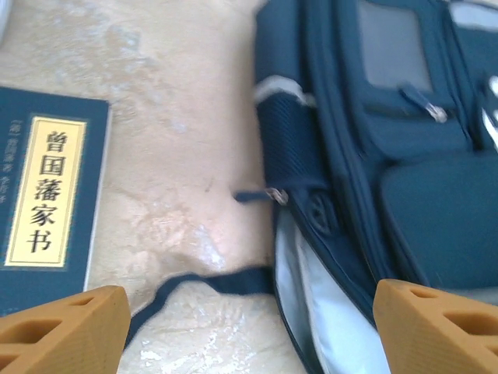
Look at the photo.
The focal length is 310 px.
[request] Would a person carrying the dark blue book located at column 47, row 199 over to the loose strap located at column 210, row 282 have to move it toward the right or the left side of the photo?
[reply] Right
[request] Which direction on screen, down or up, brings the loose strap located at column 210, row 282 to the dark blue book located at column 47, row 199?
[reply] Up
